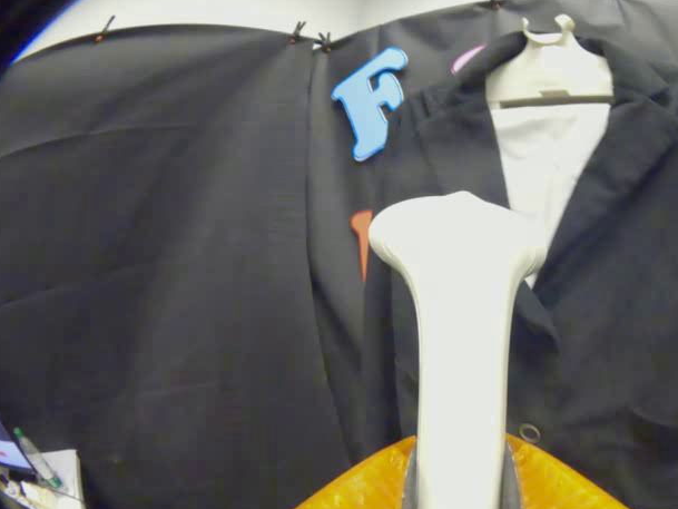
<question>Is the white garment steamer located at <460, 381> in front of the dark suit jacket located at <655, 313>, as seen from the camera?</question>
<answer>Yes.</answer>
<question>Which is farther out, the surface at <652, 382> or the white shirt located at <546, 164>?</question>
<answer>That would be the white shirt located at <546, 164>.</answer>
<question>Compared with the surface at <321, 221>, is the surface at <491, 131> farther from the camera?</question>
<answer>No.</answer>
<question>Estimate how far from the lens the surface at <177, 303> is.</question>
<answer>Roughly 0.765 m from the viewpoint.</answer>
<question>Relative to the camera, is the surface at <186, 283> nearer than the surface at <513, 147>?</question>
<answer>No.</answer>
<question>How far off is the dark suit jacket located at <655, 313> from the surface at <177, 303>?</question>
<answer>Roughly 0.851 m in a straight line.</answer>
<question>Find the depth of the surface at <638, 393>.</question>
<answer>0.198 m or so.</answer>
